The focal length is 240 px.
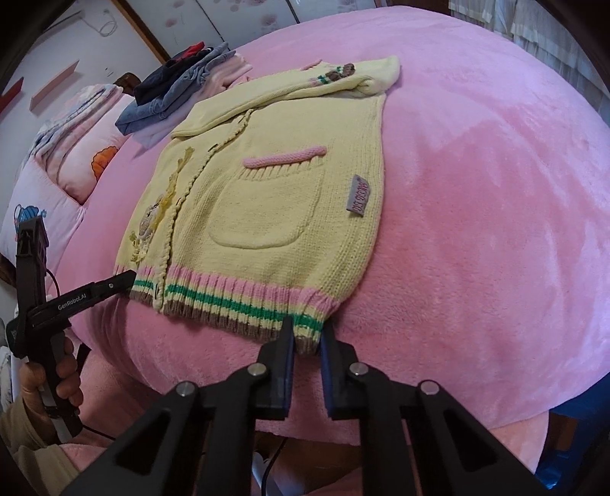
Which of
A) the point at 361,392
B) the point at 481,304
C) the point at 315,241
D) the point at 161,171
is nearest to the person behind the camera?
the point at 361,392

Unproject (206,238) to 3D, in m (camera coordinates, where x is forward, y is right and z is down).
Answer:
(0.156, -0.071, -0.017)

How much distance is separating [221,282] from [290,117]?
17.1 cm

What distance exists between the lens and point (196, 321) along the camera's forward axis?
14.4cm

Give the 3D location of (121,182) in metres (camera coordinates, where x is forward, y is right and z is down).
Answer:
(0.392, -0.429, -0.185)

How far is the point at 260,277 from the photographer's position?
132 mm

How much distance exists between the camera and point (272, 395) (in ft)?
0.23

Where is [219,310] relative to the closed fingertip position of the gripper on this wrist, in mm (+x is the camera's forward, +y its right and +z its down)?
(6, -55, -7)

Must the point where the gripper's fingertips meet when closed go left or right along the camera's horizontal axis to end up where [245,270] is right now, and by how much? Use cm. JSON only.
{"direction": "left", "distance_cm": 3.7}

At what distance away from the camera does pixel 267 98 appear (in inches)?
8.94

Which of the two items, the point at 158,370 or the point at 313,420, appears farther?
the point at 158,370

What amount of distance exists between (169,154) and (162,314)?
0.794 feet

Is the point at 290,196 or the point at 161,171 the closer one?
the point at 290,196

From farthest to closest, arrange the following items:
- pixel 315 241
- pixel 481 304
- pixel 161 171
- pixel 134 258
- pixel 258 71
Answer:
1. pixel 258 71
2. pixel 161 171
3. pixel 134 258
4. pixel 315 241
5. pixel 481 304

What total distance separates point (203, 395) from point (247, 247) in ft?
0.31

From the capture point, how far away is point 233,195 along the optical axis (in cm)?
16.4

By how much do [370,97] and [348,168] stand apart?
0.11 m

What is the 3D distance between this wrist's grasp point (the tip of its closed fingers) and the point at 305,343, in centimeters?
2.0

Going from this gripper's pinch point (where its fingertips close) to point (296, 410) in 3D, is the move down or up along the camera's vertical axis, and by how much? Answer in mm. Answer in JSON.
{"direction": "down", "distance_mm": 44}

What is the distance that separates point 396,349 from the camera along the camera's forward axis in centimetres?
9.9

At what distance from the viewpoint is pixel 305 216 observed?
0.440 feet

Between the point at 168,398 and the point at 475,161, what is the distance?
0.687 feet

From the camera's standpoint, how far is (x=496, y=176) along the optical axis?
10.9 centimetres

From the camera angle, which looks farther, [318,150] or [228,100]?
[228,100]

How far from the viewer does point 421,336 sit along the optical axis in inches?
3.82

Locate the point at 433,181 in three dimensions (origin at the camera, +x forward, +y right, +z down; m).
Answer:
(0.125, 0.080, -0.051)

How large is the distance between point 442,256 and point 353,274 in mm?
49
